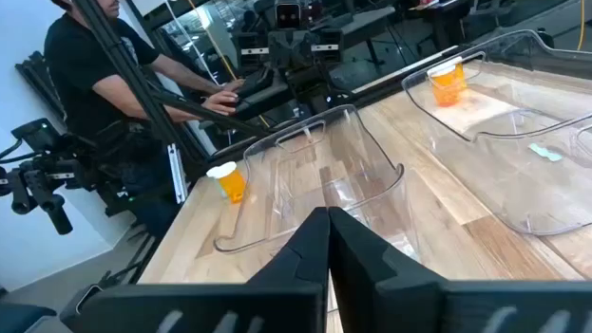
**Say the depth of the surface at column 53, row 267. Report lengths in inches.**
Roughly 85.7 in

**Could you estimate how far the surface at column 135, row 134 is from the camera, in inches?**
Roughly 32.3 in

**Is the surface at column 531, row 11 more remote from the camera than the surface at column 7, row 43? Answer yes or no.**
Yes

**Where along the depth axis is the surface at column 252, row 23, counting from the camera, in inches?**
Roughly 20.8 in

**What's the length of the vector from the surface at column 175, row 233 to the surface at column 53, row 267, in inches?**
Roughly 88.9 in

